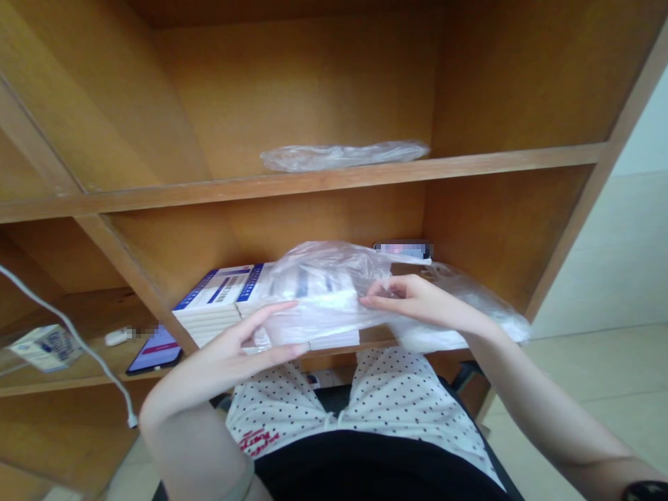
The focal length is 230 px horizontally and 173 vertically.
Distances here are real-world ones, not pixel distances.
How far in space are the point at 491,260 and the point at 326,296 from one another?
0.343 metres

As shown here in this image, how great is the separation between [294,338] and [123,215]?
0.262m

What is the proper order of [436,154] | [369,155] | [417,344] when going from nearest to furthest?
[369,155]
[417,344]
[436,154]

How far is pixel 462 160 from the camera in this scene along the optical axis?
0.776 feet

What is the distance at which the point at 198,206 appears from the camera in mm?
426

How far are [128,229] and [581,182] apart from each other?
0.519m

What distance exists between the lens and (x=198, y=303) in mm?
297

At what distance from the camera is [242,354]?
0.197m

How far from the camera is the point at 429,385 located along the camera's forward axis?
0.432 m

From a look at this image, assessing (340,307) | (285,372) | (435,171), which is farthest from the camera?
(285,372)

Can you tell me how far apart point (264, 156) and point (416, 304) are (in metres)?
0.318

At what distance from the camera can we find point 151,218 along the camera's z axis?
0.958ft

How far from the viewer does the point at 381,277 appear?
0.902ft

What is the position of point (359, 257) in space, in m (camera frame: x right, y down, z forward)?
(0.032, 0.011, 0.289)

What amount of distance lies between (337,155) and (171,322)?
0.364 m

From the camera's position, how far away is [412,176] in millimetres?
233

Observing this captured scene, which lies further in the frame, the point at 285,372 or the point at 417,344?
the point at 285,372

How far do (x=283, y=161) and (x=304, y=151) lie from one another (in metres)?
0.035

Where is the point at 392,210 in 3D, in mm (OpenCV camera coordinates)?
(156, -143, 620)

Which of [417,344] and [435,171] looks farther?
[417,344]

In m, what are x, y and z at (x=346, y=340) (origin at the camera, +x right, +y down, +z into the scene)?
(0.020, 0.187, 0.354)

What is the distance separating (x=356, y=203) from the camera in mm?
596

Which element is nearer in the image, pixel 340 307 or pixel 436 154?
pixel 340 307
